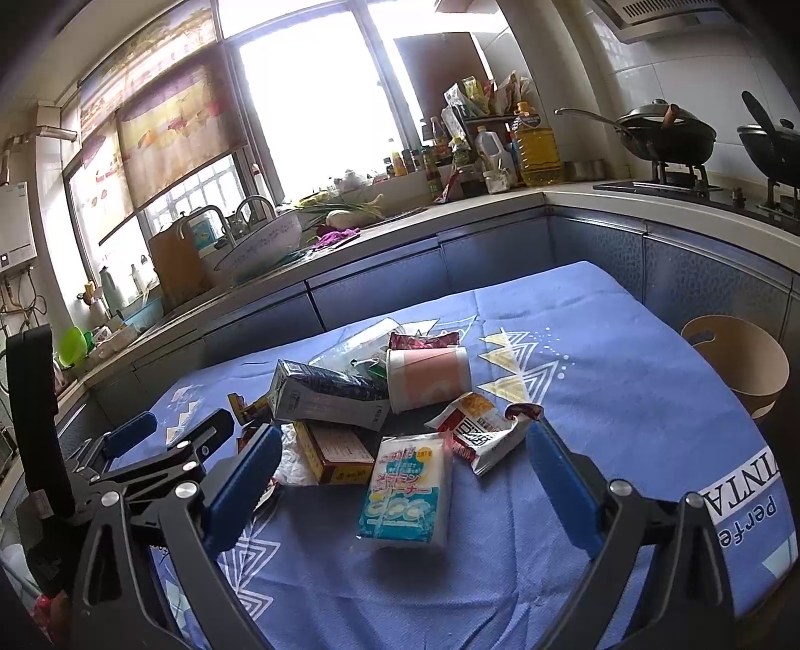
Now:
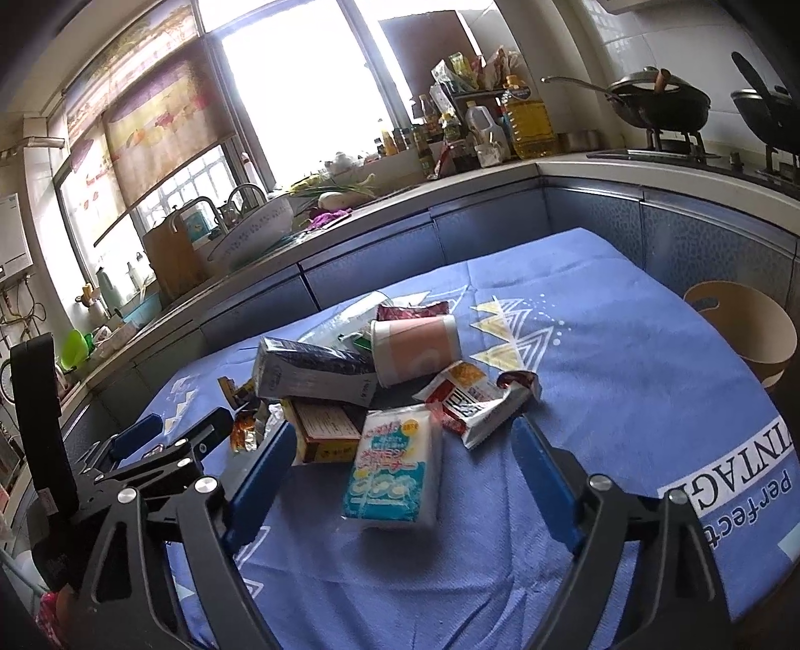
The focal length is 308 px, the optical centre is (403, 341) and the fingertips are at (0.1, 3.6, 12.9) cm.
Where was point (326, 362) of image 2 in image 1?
[342, 388]
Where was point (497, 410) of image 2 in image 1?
[505, 440]
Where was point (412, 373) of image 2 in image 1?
[423, 401]
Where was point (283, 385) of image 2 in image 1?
[300, 409]
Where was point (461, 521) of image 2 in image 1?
[469, 542]
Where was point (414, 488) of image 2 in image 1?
[428, 511]
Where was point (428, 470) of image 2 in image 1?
[441, 495]
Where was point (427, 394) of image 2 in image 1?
[439, 422]
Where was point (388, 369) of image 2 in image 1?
[401, 397]
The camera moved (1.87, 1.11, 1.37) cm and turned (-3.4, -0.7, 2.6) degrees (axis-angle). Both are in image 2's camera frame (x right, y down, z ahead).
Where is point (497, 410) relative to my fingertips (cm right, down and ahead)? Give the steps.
Same point in image 1: (505, 440)
Lens distortion: too large to triangulate
Depth by eye ≈ 23.5 cm
Right of the camera ≈ 7.6 cm
Down from the camera ≈ 5.6 cm
Offset = (right, down, depth) − fingertips = (7.6, 5.6, 23.5) − (0.1, 3.6, 12.9) = (7.5, 2.0, 10.6) cm
Between the fingers? no
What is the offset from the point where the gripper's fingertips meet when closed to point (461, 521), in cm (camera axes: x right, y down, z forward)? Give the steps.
Same point in image 1: (469, 542)
Lens distortion: too large to triangulate
Depth by eye ≈ 19.1 cm
Right of the camera ≈ 4.2 cm
Down from the camera ≈ 12.9 cm
Offset = (right, down, depth) − fingertips = (4.2, 12.9, 19.1) − (0.1, 3.6, 12.9) = (4.1, 9.3, 6.2) cm
Between the fingers? no
